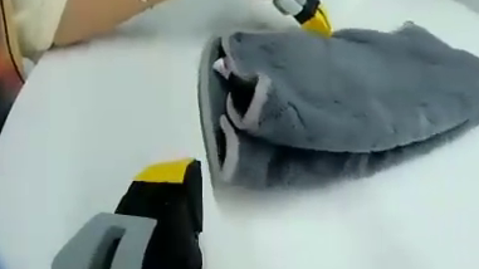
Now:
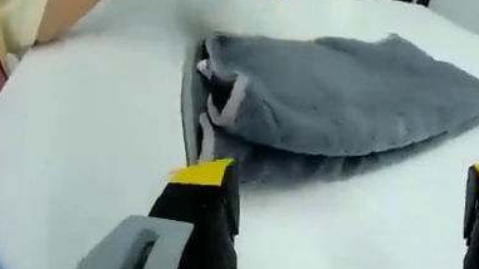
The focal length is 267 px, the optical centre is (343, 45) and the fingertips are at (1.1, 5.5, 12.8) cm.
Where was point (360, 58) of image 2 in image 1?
[378, 49]
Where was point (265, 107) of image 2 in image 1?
[290, 108]
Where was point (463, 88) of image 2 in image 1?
out of view
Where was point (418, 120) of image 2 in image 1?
[439, 110]
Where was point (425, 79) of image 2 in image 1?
[444, 68]
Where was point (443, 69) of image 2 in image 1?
[460, 57]
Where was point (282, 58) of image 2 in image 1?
[301, 54]
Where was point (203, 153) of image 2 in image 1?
[227, 158]
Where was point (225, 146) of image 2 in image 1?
[249, 149]
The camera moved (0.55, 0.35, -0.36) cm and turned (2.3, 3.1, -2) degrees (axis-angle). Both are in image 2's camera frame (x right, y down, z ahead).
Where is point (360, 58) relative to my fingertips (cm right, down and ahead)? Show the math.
Match in image 1: (378, 49)
Lens distortion: small
Without the rotation = (378, 49) rotated by (-2.3, -3.1, 2) degrees = (363, 61)
Disparity in x = 363 − 360 = 3 px, too small to triangulate
Estimated depth ≈ 34.9 cm
Right of the camera = (x − centre x) × depth / focal length = (360 − 343) × 34.9 / 267 = 2.2 cm
Down from the camera = (y − centre y) × depth / focal length = (58 − 45) × 34.9 / 267 = 1.7 cm
From the fingertips = (right, down, depth) − fingertips = (2.2, 1.7, 34.9) − (1.1, 5.5, 12.8) = (1.1, -3.8, 22.1) cm
Would the fingertips close on that exact spot? no
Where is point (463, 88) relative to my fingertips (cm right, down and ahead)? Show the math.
Match in image 1: out of view, so can't triangulate
Estimated depth ≈ 31.7 cm
Right of the camera ≈ 15.5 cm
Down from the camera ≈ 5.5 cm
From the fingertips = (right, down, depth) − fingertips = (15.5, 5.5, 31.7) − (1.1, 5.5, 12.8) = (14.4, 0.0, 18.9) cm
Would the fingertips close on that exact spot? no
